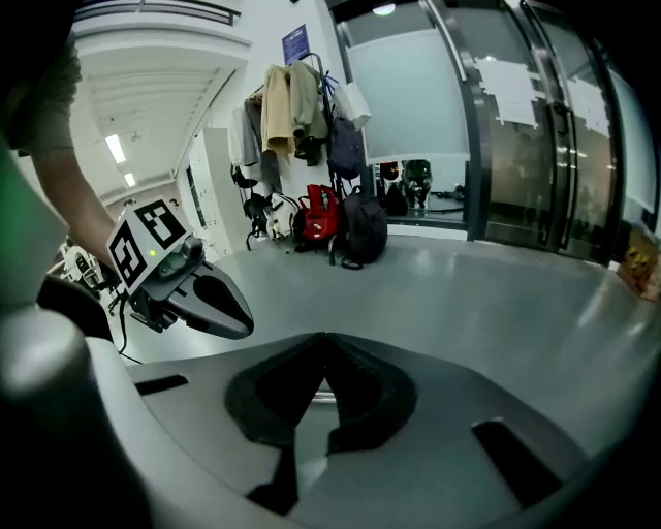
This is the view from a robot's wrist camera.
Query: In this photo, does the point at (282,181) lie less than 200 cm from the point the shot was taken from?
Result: Yes
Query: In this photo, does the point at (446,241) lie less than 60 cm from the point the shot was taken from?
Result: No
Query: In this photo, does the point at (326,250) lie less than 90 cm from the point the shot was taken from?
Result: No
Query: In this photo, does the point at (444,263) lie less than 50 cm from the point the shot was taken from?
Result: No
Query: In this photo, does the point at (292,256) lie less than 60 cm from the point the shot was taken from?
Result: No
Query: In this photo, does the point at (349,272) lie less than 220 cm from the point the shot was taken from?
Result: Yes
